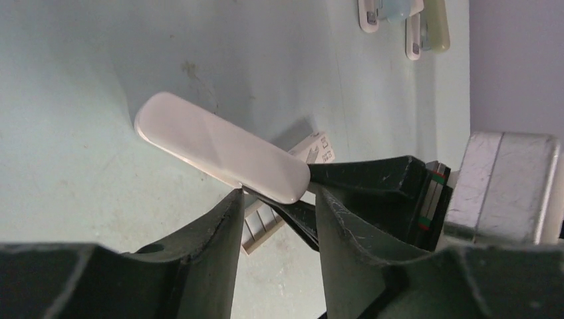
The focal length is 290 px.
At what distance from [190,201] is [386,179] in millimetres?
136

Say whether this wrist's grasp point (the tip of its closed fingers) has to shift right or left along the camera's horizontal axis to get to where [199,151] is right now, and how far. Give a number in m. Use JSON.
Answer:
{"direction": "left", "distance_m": 0.044}

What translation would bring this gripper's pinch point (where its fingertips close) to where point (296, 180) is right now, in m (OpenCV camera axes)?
(0.010, -0.005, 0.025)

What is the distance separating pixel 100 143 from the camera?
169mm

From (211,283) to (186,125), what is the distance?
0.102 metres

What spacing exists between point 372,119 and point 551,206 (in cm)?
28.7

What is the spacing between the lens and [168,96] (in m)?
0.159

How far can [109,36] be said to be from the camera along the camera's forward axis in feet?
0.553

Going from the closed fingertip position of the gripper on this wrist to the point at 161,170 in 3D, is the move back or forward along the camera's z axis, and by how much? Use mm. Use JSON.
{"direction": "forward", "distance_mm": 44}

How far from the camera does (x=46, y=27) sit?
5.90 inches

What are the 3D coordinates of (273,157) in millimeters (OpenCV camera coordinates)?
(-7, -1, 170)

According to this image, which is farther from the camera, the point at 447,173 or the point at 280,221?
the point at 280,221

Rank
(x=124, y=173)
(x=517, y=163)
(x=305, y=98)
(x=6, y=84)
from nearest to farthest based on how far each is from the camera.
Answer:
(x=517, y=163) → (x=6, y=84) → (x=124, y=173) → (x=305, y=98)

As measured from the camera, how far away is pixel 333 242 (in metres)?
0.093

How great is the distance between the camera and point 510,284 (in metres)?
0.032

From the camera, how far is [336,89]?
0.309m

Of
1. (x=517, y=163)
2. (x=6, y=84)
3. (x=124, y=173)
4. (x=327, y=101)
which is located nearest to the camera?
(x=517, y=163)

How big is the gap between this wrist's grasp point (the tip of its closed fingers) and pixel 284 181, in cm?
2.3

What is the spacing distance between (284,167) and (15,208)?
0.469 ft

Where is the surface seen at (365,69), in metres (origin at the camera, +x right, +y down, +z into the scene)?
(0.097, -0.109, 0.341)

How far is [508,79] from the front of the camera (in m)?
0.593

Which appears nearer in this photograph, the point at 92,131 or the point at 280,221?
the point at 92,131

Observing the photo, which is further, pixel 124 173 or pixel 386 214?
pixel 124 173

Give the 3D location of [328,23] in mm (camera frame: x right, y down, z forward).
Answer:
(47, -142, 295)

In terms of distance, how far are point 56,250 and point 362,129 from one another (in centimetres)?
33.9

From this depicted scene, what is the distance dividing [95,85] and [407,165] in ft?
0.591

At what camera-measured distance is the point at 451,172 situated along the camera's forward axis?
15.2cm
